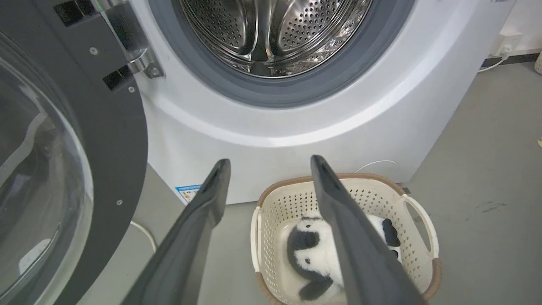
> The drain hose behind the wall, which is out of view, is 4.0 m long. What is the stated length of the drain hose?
4.0 m
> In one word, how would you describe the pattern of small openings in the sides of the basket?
Perforated
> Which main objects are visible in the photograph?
Washing machine, basket, plush toy, gripper fingers
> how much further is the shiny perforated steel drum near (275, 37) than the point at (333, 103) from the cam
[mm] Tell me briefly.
Roughly 235 millimeters farther from the camera.
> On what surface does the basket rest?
A plain grey floor
